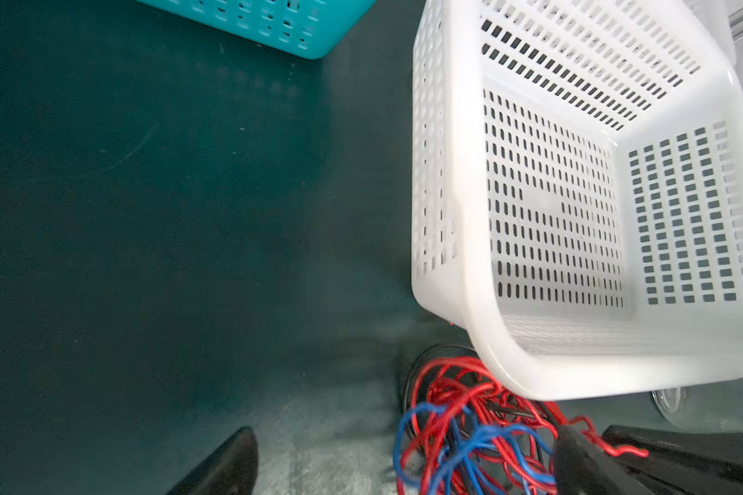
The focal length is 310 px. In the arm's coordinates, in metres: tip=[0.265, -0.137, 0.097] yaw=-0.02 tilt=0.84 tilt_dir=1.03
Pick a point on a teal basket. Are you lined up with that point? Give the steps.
Teal basket: pixel (302, 28)
Going straight down, the gripper lands at: (319, 405)
Error right in the picture ≈ -0.030 m
Error up in the picture ≈ 0.184 m
Picture right, in the arm's axes = (cos(yaw), sin(yaw)) = (cos(-0.02), sin(-0.02)) = (1.000, -0.020)
Picture up, in the arm's axes = (-sin(yaw), cos(yaw)) = (0.020, 1.000)
Move = error right × picture right + error up × picture up = -0.030 × (1.000, -0.020) + 0.184 × (0.020, 1.000) = (-0.026, 0.185) m
Target = tip + move = (0.265, -0.137) + (-0.026, 0.185) = (0.239, 0.048) m
Length of the move = √((-0.026)² + 0.185²) = 0.187 m
Lined up (within 0.02 m)? 0.187 ≥ 0.02, so no
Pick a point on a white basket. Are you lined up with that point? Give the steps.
White basket: pixel (578, 98)
Going straight down, the gripper lands at: (319, 405)
Error right in the picture ≈ 0.231 m
Error up in the picture ≈ 0.251 m
Picture right, in the arm's axes = (cos(yaw), sin(yaw)) = (cos(-0.02), sin(-0.02)) = (1.000, -0.020)
Picture up, in the arm's axes = (-sin(yaw), cos(yaw)) = (0.020, 1.000)
Move = error right × picture right + error up × picture up = 0.231 × (1.000, -0.020) + 0.251 × (0.020, 1.000) = (0.236, 0.246) m
Target = tip + move = (0.265, -0.137) + (0.236, 0.246) = (0.501, 0.109) m
Length of the move = √(0.236² + 0.246²) = 0.341 m
Lined up (within 0.02 m)? 0.341 ≥ 0.02, so no
